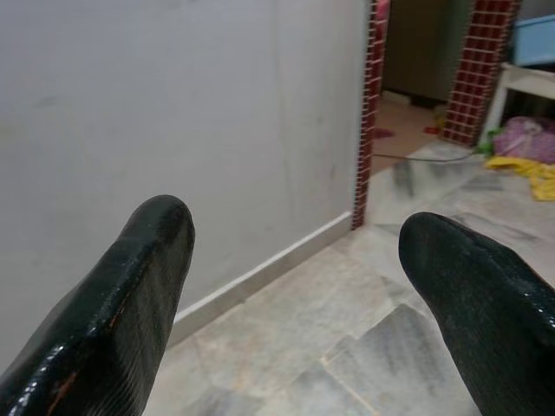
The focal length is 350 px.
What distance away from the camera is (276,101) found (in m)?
0.870

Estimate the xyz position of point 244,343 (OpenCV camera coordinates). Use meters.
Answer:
(-0.094, 0.378, 0.980)

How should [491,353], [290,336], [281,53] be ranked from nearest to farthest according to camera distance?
[491,353] < [281,53] < [290,336]

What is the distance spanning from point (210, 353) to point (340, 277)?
46.0 cm

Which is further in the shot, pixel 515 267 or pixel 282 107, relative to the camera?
pixel 282 107

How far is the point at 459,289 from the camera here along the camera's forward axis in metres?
0.079

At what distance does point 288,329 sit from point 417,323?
14.35 inches

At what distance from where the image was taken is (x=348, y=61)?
965mm

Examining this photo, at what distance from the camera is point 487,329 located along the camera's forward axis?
6.9 centimetres

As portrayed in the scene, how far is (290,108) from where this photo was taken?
2.964 ft

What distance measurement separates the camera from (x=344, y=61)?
0.957 metres

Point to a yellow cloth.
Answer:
(529, 169)

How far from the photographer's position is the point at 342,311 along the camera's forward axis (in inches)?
41.00

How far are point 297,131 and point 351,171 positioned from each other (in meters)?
0.325

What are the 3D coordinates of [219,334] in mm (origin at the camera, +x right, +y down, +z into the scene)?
(-169, 364, 1007)

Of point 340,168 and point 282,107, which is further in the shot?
point 340,168

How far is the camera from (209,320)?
103.0 cm

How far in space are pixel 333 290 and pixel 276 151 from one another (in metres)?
0.478
